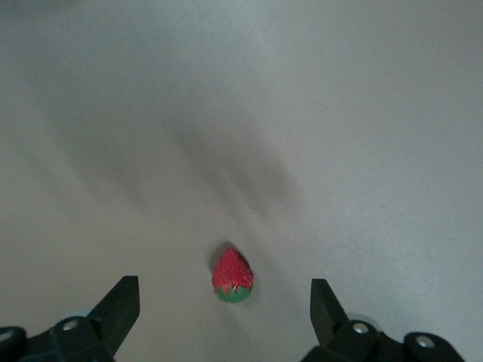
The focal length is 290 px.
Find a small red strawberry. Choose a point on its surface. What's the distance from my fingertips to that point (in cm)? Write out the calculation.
Where the fingertips would meet: pixel (225, 294), depth ≈ 16.4 cm
Small red strawberry: pixel (232, 279), depth ≈ 20.9 cm
Ahead = object depth - fingertip depth = 20.9 - 16.4 = 4.5 cm
Right of the fingertips ≈ 0.2 cm
Down from the fingertips ≈ 0.6 cm
Straight-line distance = sqrt(ahead^2 + right^2 + down^2) = sqrt(4.5^2 + 0.2^2 + 0.6^2) = 4.5 cm
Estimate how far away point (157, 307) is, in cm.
24.5
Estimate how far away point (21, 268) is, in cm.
25.7
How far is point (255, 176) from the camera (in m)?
0.220
